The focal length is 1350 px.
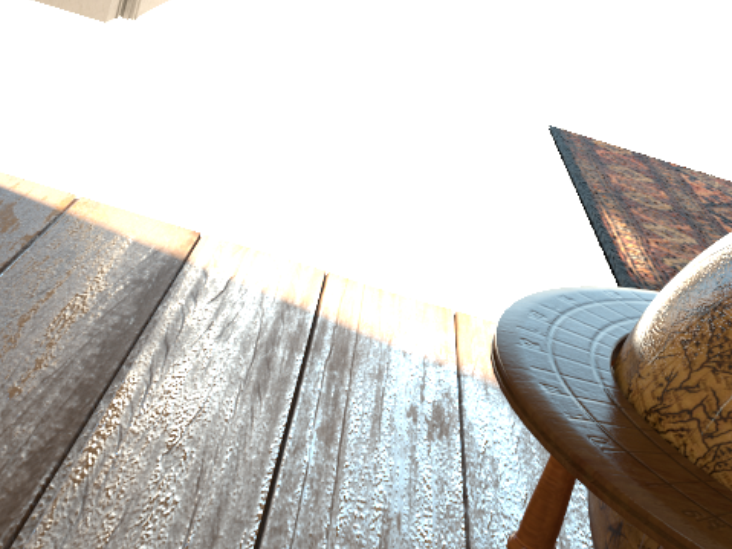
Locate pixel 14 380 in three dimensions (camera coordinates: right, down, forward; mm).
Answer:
(-933, 279, 3609)

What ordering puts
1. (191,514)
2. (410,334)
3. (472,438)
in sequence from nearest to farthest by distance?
(191,514)
(472,438)
(410,334)

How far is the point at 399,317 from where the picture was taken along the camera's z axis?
16.6ft

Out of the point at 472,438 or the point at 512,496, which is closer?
the point at 512,496

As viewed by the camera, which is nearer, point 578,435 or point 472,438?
point 578,435

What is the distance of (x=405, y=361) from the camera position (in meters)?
4.63

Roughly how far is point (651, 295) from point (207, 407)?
5.59 feet

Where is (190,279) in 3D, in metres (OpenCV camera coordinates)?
(-0.62, 0.02, 4.75)

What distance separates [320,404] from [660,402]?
2.33 meters

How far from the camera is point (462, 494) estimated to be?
378 centimetres

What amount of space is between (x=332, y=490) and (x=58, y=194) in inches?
83.7

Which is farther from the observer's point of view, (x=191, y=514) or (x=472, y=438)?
(x=472, y=438)

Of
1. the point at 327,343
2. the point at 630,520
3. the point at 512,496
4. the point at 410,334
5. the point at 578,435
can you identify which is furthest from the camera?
the point at 410,334

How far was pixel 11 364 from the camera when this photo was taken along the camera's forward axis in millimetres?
3689

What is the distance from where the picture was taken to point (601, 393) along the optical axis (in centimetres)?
186

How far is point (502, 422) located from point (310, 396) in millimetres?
662

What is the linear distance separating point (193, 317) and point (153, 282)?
275 mm

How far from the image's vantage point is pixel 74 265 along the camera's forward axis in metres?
4.53

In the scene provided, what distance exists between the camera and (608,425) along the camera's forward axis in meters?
1.75

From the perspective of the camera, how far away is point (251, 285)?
4.88 m

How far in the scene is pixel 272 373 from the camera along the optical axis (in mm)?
4174

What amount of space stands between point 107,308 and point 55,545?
1424 millimetres

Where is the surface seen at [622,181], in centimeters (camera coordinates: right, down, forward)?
(169, -61, 890)
